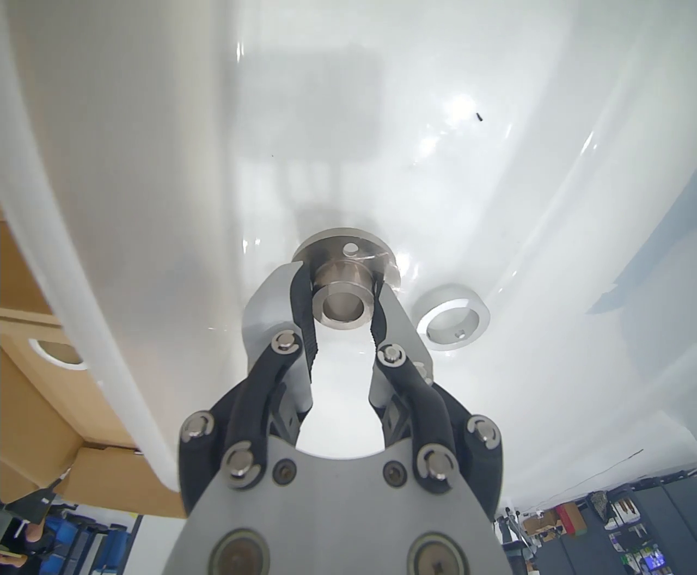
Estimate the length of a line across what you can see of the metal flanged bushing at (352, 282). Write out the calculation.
Actual size ≈ 5.2 cm
Edge pixels: (332, 229), (367, 322)
Apparent size = √((367 - 332)² + (322 - 229)²) = 99 px
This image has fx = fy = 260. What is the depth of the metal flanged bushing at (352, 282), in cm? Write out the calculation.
Distance = focal length · actual size / apparent size = 260 · 5.2 / 99 = 13.7 cm
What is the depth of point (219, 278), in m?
0.166
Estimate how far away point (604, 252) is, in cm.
16.2
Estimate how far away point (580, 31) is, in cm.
9.6
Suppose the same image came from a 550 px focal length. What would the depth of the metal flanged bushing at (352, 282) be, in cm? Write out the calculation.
Distance = focal length · actual size / apparent size = 550 · 5.2 / 99 = 28.9 cm
